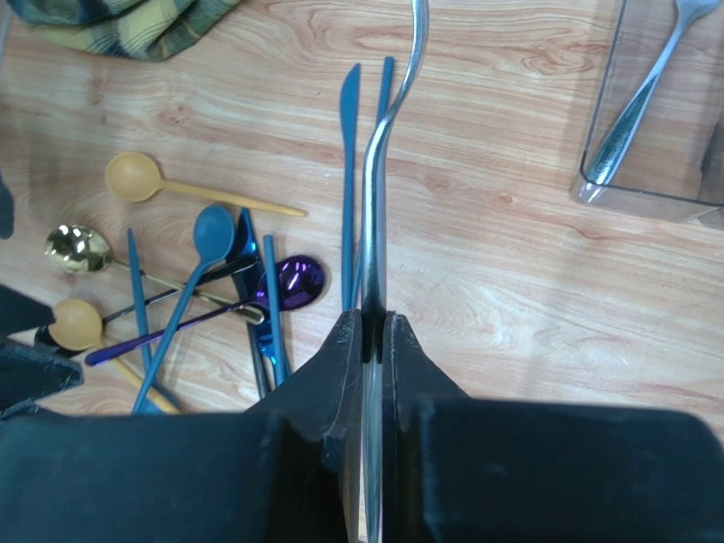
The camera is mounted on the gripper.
When you look at this picture and think about how far things are from the camera, which would you say is nearer, the surface at 165,32 or the surface at 40,316?
the surface at 40,316

Depth reading at the surface at 329,198? Roughly is fine.
around 37 cm

Checking: how far is the surface at 329,198 from the surface at 499,122? Roughly is fine.
around 13 cm

I'm checking: the surface at 499,122 further than 20 cm from the camera?
yes

What's the as-the-crow-flies distance from the surface at 40,316 to the surface at 367,126? Roughly is fine.
around 26 cm

What distance is the surface at 640,105 from the camera at? Roughly is fine.
around 31 cm

